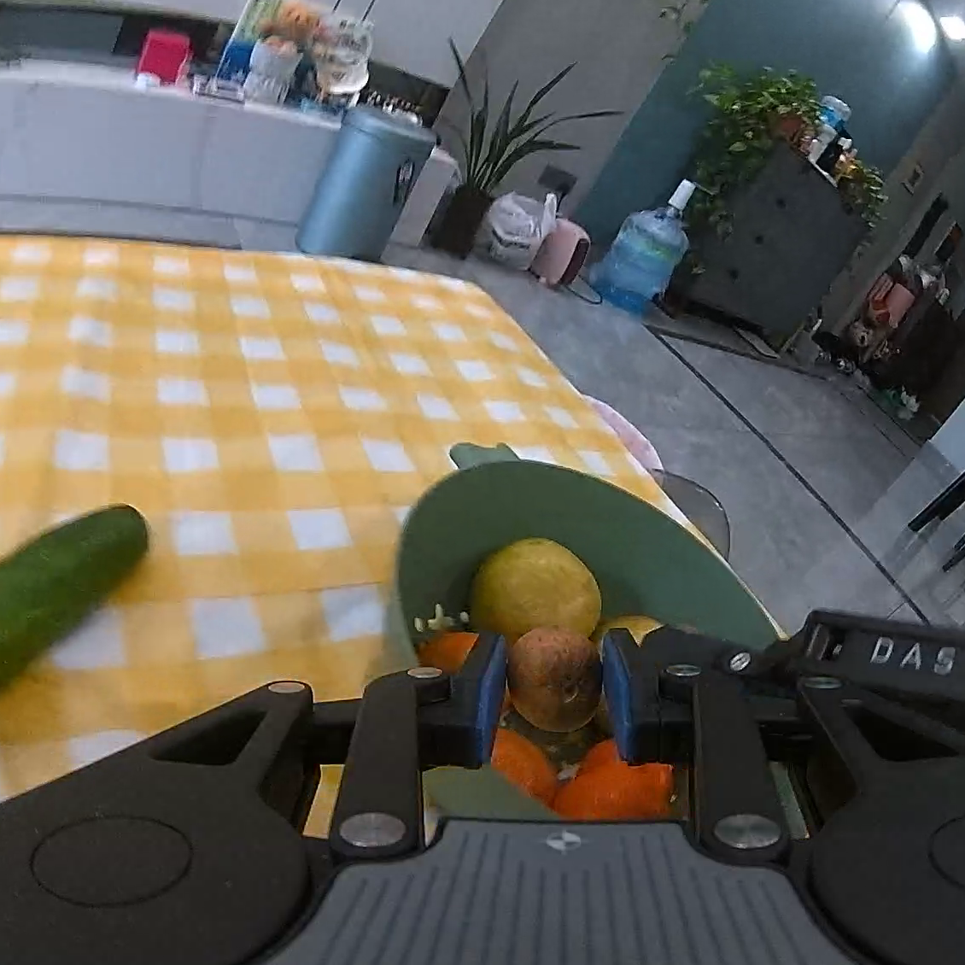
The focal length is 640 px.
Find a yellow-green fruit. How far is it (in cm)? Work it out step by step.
Position in the image: (533, 584)
Edge pixels: (471, 594), (597, 584)
Apparent size = sqrt((597 - 471)^2 + (594 - 584)^2) = 126 px
Actual size ≈ 5.7 cm
Depth = focal length * actual size / apparent size = 640 * 5.7 / 126 = 29.0 cm
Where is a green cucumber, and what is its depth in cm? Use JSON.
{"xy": [20, 622], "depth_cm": 15.8}
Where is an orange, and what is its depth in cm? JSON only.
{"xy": [609, 792], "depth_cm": 21.6}
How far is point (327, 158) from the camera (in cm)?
142.9
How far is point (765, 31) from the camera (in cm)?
206.0
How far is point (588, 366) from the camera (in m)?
1.843
